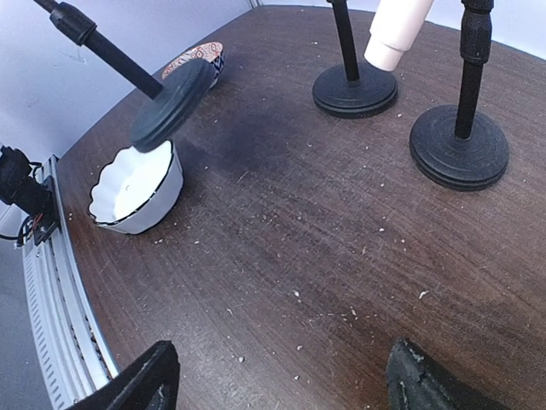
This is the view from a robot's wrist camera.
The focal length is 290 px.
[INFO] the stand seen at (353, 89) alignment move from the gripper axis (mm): right by 90, then up by 83
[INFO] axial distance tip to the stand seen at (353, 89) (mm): 289
